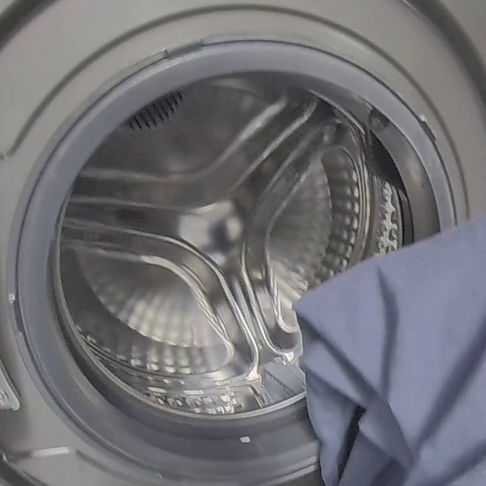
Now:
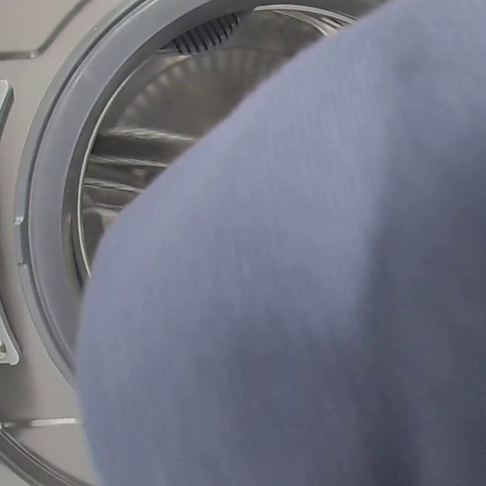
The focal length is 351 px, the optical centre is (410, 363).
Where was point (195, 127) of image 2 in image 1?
[157, 165]
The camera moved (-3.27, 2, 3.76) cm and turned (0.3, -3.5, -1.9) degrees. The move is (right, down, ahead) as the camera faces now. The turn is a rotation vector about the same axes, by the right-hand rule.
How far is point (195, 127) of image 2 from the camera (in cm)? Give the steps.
Same point in image 1: (157, 165)
Lens distortion: too large to triangulate
Estimated depth: about 31.3 cm
